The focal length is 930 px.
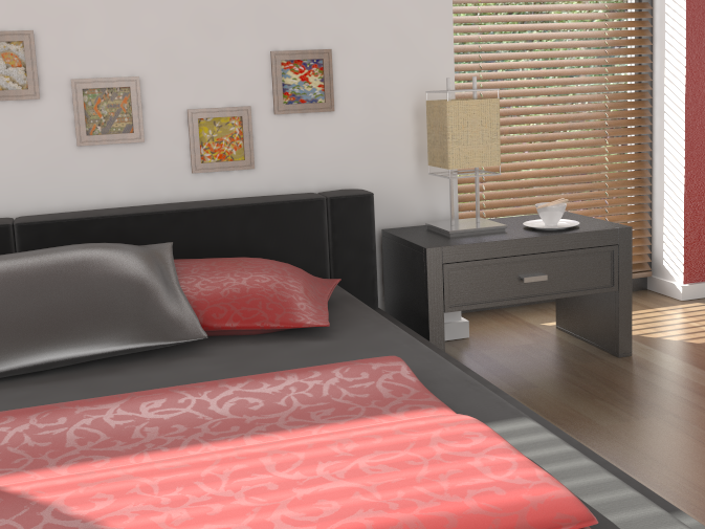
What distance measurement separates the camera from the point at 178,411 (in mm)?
1696

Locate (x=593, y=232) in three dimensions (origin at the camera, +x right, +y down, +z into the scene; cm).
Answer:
(75, -10, 289)

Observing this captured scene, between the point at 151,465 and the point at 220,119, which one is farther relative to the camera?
the point at 220,119

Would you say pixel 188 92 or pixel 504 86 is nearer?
pixel 188 92

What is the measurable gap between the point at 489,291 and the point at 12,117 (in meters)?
1.52

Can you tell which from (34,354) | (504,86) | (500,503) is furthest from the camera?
(504,86)

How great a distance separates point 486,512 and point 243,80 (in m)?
1.99

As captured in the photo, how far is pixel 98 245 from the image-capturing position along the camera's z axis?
2.29 m

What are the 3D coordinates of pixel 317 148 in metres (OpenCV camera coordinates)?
(-0.11, -0.38, 3.03)

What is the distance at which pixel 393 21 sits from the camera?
3.03m

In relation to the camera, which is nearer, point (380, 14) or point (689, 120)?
point (380, 14)

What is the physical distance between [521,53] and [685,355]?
1.28 meters

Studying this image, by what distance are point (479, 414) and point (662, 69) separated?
7.94ft

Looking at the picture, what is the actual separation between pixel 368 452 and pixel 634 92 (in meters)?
2.69

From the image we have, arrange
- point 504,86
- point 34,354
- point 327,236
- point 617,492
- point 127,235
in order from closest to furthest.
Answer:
1. point 617,492
2. point 34,354
3. point 127,235
4. point 327,236
5. point 504,86

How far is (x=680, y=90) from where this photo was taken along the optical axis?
11.7 ft

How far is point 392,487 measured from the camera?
131 centimetres

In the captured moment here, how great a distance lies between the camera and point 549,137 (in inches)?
141

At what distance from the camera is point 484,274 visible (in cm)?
281

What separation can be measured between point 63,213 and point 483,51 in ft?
5.56

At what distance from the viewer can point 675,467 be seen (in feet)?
7.13

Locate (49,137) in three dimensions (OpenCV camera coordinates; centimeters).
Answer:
(-91, -38, 278)

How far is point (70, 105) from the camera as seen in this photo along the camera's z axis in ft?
9.12
